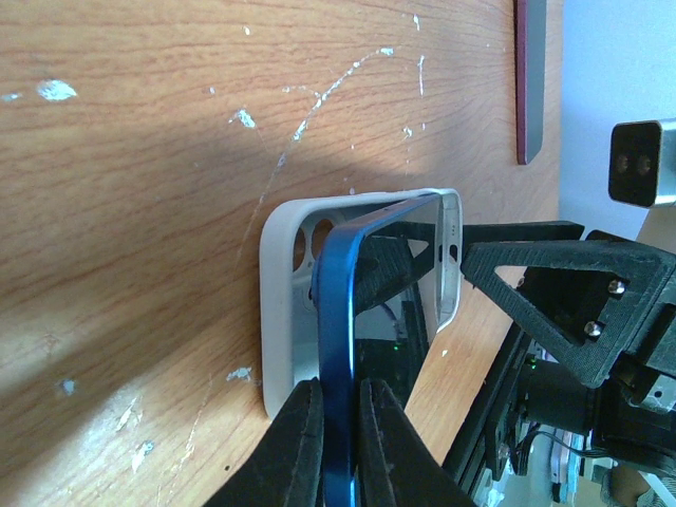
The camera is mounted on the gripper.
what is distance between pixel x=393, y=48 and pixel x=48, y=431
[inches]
7.2 inches.
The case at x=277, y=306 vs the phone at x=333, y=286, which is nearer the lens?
The phone.
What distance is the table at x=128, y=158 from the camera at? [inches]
3.6 inches.
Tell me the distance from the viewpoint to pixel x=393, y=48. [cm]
18.2 centimetres.
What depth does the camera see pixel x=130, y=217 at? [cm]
9.4 centimetres.
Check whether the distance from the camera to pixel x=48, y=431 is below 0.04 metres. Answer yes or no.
No.
